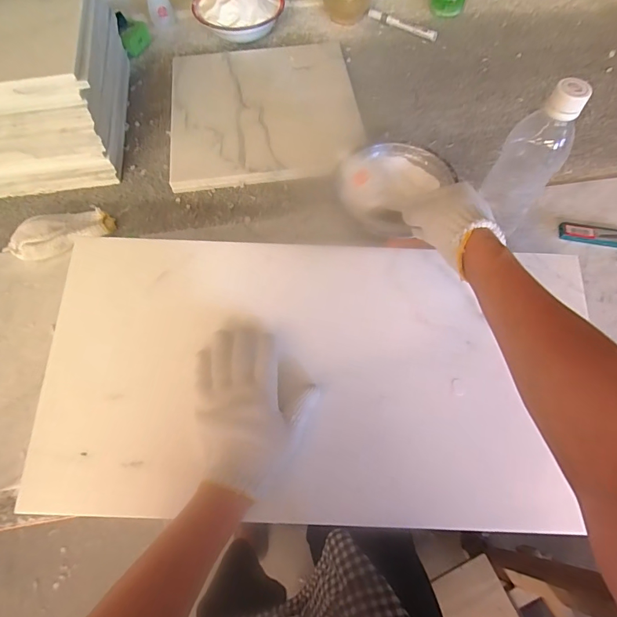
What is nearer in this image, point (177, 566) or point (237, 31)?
point (177, 566)

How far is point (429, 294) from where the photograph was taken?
0.448 m

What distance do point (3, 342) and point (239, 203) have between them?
347 millimetres

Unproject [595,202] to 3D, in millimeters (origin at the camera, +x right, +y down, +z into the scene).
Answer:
(408, -150, 553)

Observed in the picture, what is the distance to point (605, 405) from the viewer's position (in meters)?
0.239

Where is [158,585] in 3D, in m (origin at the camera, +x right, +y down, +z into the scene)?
(-0.114, 0.209, 0.294)

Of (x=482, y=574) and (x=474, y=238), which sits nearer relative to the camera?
(x=474, y=238)

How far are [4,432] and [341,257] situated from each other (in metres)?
0.424

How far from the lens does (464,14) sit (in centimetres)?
76.8

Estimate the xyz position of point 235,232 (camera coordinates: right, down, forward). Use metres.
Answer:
(-0.102, -0.106, 0.540)

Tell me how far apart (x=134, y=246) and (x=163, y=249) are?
0.033 metres

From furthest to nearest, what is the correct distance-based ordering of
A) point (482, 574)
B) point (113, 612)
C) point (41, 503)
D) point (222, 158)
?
point (482, 574) → point (222, 158) → point (41, 503) → point (113, 612)

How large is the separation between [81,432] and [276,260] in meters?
0.283

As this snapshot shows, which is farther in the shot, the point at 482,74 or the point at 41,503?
the point at 482,74

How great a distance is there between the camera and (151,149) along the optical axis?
623mm

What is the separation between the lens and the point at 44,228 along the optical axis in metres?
0.508

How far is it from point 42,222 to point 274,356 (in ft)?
1.205

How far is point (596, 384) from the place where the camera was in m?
0.246

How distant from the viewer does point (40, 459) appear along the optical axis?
40.0 centimetres

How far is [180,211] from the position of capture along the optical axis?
22.30 inches

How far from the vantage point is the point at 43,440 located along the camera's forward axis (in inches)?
16.03

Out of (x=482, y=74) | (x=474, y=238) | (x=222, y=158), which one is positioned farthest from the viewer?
(x=482, y=74)

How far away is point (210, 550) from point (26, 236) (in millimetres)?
444
